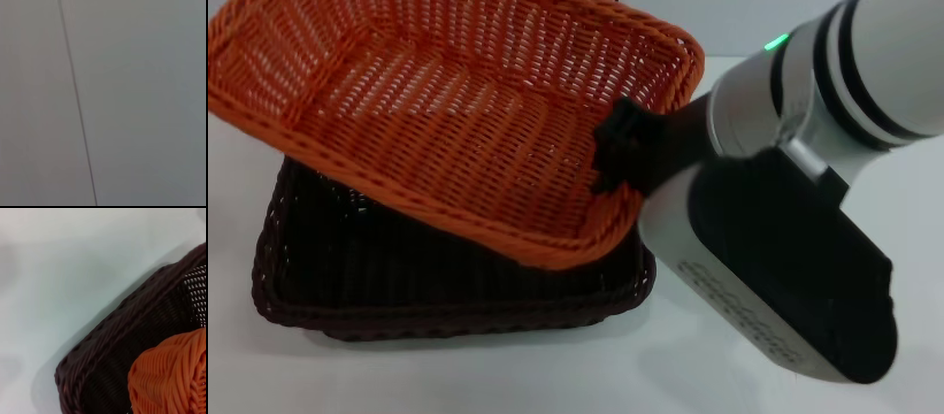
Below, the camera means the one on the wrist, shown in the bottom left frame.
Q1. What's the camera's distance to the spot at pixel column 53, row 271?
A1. around 301 mm

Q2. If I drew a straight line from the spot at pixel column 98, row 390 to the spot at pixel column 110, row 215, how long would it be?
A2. around 231 mm

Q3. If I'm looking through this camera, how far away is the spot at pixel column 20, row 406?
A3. around 296 mm

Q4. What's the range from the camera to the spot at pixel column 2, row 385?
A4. around 282 mm

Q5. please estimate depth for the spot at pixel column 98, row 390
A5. around 346 mm

